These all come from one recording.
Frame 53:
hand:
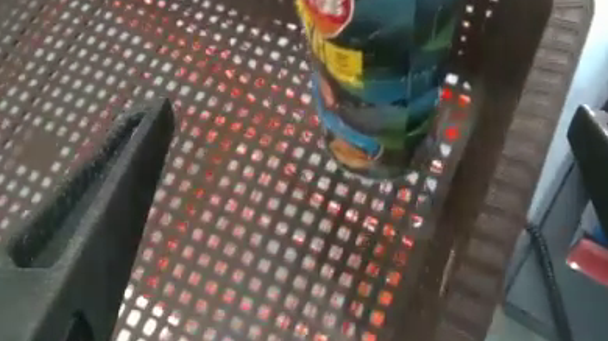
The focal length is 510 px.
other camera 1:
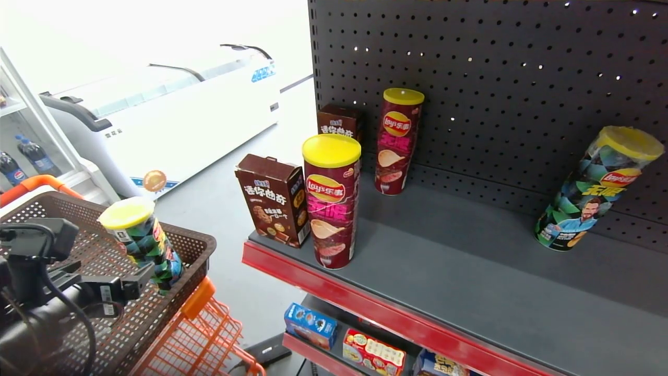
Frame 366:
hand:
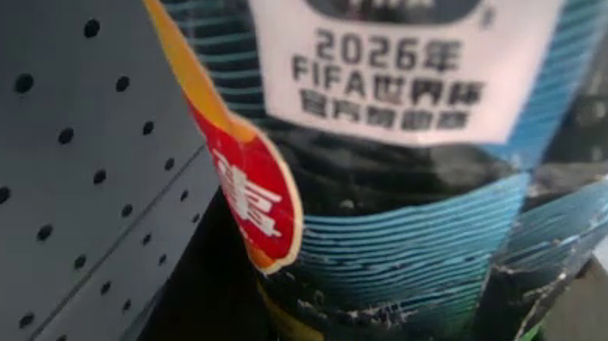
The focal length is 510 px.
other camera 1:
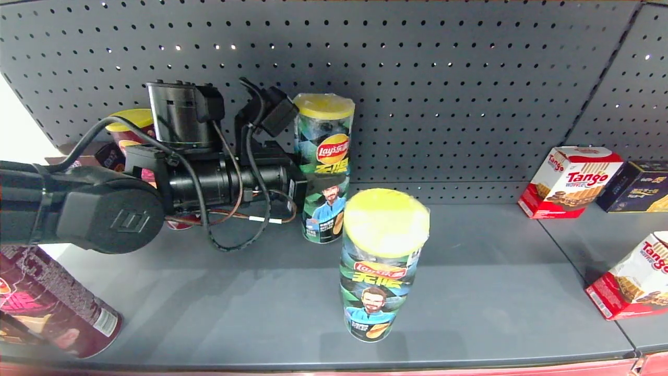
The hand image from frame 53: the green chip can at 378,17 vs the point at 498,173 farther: the point at 498,173
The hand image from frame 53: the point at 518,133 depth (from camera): 20.6 centimetres
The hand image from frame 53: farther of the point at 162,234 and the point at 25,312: the point at 162,234
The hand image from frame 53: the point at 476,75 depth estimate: 29.1 centimetres
